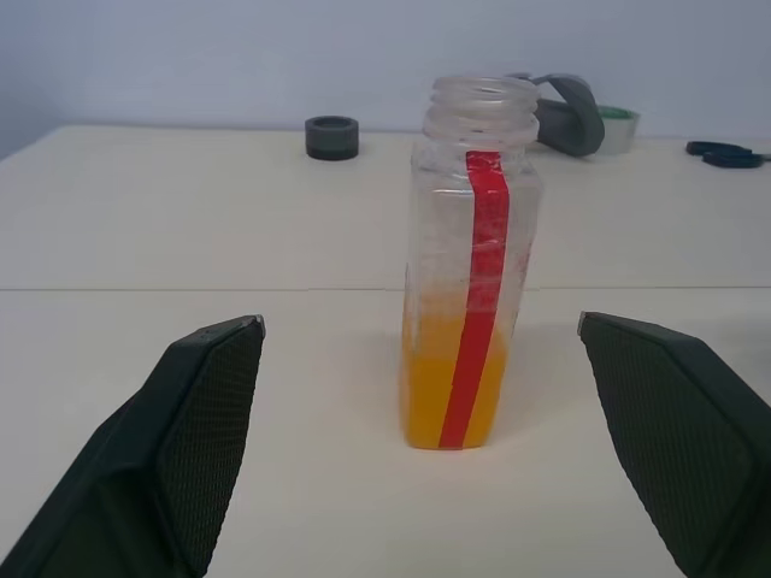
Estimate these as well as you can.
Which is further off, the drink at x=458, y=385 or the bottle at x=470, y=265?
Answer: the drink
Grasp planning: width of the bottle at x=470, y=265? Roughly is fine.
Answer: ~0.04 m
